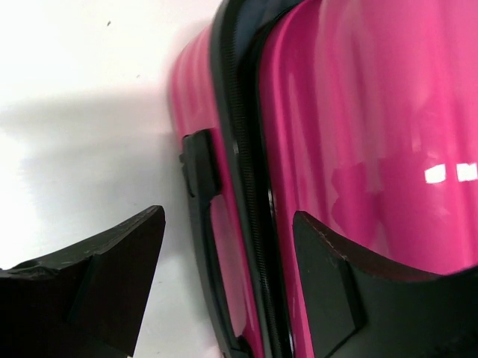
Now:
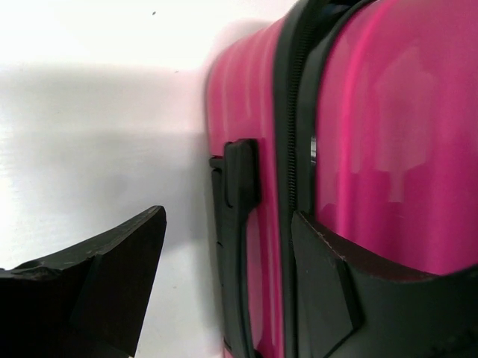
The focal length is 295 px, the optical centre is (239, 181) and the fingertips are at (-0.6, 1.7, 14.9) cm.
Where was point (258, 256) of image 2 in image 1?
[226, 243]
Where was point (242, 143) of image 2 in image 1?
[196, 135]
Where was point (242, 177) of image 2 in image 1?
[198, 167]
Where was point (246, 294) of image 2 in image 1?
[220, 281]
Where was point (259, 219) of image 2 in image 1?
[220, 206]
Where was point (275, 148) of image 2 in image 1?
[223, 136]
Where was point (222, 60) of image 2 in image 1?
[178, 61]
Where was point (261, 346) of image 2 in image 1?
[245, 332]
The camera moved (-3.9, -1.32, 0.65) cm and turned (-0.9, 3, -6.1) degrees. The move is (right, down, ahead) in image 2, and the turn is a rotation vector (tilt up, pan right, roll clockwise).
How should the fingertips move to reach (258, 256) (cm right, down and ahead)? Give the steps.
In image 1: (226, 243)
Lens distortion: small
Corrected for the turn = (226, 243) rotated by (0.9, -3, 6.1) degrees = (204, 236)
Disparity in x = 204 - 258 = -54 px
Pixels from centre = 204 - 239 = -35 px
Depth = (focal length × move right - pixels from centre × move ahead) / disparity = (295 × (-3.9) - (-35) × 0.65) / (-54) = (-1150.5 - (-22.75)) / (-54) = -1127.75 / (-54) = 20.9 cm
Right of the camera = (x - centre x) × depth / focal length = (258 - 239) × 20.9 / 295 = 1.3 cm
Down from the camera = (y - centre y) × depth / focal length = (256 - 181) × 20.9 / 295 = 5.3 cm
From the fingertips = (right, down, depth) - fingertips = (1.3, 5.3, 20.9) - (-0.6, 1.7, 14.9) = (1.9, 3.6, 6.0) cm
Between the fingers? no
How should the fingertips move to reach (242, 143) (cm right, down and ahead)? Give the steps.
In image 1: (196, 135)
Lens distortion: small
Corrected for the turn = (196, 135) rotated by (0.9, -3, 6.1) degrees = (185, 125)
Disparity in x = 185 - 242 = -57 px
Pixels from centre = 185 - 239 = -54 px
Depth = (focal length × move right - pixels from centre × move ahead) / disparity = (295 × (-3.9) - (-54) × 0.65) / (-57) = (-1150.5 - (-35.1)) / (-57) = -1115.4 / (-57) = 19.6 cm
Right of the camera = (x - centre x) × depth / focal length = (242 - 239) × 19.6 / 295 = 0.2 cm
Down from the camera = (y - centre y) × depth / focal length = (143 - 181) × 19.6 / 295 = -2.5 cm
From the fingertips = (right, down, depth) - fingertips = (0.2, -2.5, 19.6) - (-0.6, 1.7, 14.9) = (0.8, -4.2, 4.7) cm
Between the fingers? no
